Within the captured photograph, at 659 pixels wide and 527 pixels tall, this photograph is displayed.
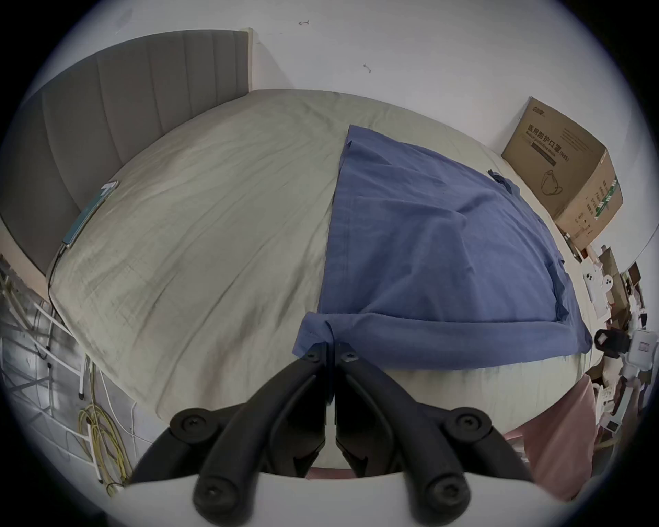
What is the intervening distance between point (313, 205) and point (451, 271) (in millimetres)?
162

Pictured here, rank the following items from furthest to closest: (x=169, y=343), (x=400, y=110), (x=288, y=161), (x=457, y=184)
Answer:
(x=400, y=110), (x=457, y=184), (x=288, y=161), (x=169, y=343)

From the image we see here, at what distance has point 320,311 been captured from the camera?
14.7cm

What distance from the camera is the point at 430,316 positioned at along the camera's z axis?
0.146 meters

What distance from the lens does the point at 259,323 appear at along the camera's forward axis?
0.135 m

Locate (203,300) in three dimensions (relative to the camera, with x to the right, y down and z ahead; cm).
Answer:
(-10.2, 2.9, 13.6)

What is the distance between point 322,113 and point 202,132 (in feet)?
1.012

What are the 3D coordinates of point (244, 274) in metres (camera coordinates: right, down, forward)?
(-0.072, 0.009, 0.153)

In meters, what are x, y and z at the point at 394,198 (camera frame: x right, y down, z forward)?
(0.083, -0.084, 0.232)

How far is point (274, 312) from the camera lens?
14.1 cm

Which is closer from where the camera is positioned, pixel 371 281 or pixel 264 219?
pixel 371 281

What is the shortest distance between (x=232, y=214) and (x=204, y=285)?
85 millimetres

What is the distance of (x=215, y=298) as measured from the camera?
139 millimetres

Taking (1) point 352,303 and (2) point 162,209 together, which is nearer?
(1) point 352,303

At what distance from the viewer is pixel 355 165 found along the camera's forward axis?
0.261m

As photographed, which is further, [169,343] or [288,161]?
[288,161]

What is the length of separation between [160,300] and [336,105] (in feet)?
2.279

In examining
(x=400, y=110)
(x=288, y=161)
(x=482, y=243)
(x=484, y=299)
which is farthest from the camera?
(x=400, y=110)

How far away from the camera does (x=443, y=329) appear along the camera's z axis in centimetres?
13.2

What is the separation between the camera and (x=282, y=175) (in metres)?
0.235

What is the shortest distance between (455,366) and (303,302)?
135 mm

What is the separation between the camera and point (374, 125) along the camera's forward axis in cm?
42.0

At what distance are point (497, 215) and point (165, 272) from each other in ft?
1.570
